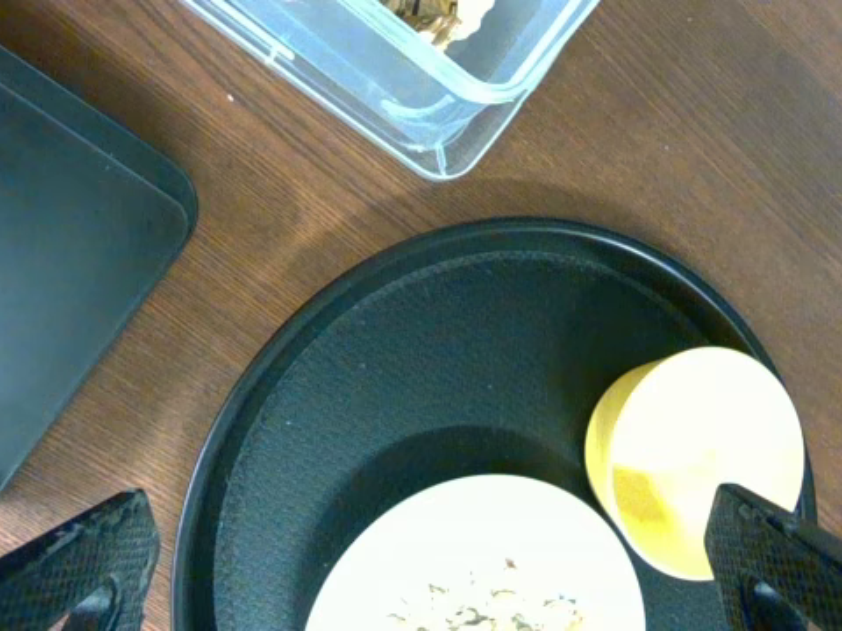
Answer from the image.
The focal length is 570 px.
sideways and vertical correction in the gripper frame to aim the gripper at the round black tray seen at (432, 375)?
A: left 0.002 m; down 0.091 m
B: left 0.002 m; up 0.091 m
A: left 0.002 m; down 0.091 m
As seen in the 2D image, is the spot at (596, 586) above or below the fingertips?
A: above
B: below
B: below
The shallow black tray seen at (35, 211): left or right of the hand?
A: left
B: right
A: left
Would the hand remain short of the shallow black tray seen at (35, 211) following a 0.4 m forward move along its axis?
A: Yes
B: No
B: No
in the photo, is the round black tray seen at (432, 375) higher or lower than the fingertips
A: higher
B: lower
A: higher
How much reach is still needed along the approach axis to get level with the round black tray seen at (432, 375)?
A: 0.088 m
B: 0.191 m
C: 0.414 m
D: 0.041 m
B: 0.191 m
